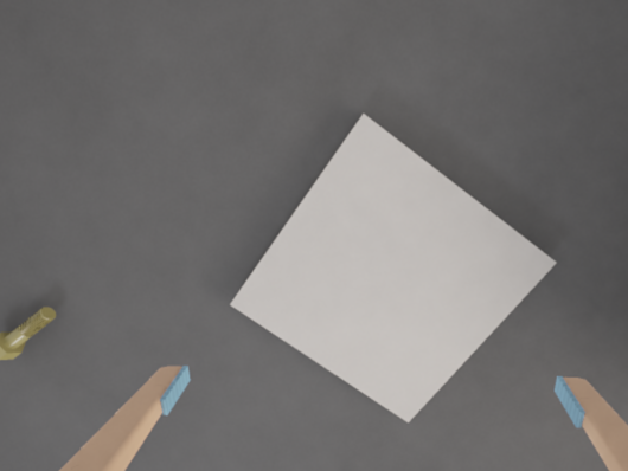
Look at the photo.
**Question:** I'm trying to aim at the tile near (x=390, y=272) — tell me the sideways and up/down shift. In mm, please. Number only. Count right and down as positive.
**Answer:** (6, -17)

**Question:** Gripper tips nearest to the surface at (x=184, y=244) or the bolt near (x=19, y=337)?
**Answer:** surface at (x=184, y=244)

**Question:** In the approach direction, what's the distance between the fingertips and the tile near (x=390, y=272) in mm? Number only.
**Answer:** 38

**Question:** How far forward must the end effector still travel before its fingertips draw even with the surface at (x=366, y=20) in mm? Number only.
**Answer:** 51

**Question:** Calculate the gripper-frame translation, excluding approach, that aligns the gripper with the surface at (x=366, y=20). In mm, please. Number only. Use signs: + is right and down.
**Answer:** (-3, -98)

